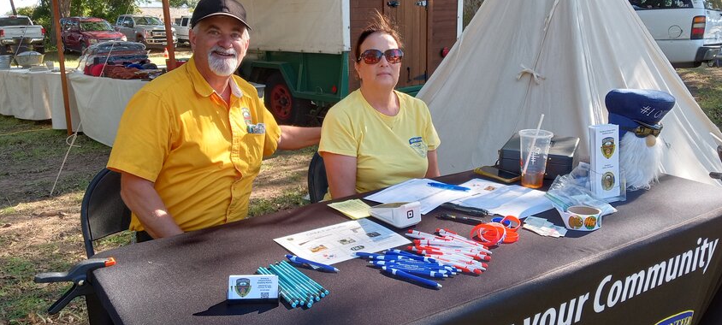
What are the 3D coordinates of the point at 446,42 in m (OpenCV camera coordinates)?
(1.19, -1.69, 7.76)

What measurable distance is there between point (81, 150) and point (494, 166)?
633cm

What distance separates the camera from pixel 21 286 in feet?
11.2

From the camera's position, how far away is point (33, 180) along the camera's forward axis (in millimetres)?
6059

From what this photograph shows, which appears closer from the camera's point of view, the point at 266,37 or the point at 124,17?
the point at 266,37

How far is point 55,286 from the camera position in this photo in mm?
3415

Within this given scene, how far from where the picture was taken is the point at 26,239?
423 centimetres

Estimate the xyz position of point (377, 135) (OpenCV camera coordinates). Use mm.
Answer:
(78, -126, 2598)

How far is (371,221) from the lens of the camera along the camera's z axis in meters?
1.92

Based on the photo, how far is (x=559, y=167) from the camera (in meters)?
2.37

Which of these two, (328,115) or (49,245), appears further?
(49,245)

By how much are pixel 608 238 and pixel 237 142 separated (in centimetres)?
150

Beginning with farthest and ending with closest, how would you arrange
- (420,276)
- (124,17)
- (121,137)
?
(124,17) → (121,137) → (420,276)

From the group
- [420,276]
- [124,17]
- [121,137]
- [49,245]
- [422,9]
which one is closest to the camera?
[420,276]

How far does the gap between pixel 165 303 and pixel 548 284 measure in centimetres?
100

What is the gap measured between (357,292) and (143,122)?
1201 millimetres

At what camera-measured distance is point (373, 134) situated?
2.59m

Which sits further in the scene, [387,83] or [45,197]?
[45,197]

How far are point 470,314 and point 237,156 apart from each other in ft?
4.49

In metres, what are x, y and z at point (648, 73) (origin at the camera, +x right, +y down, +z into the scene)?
(2.47, -0.77, 4.76)

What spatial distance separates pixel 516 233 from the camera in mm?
1782

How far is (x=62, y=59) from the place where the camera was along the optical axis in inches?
314

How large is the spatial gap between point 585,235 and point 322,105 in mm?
6026
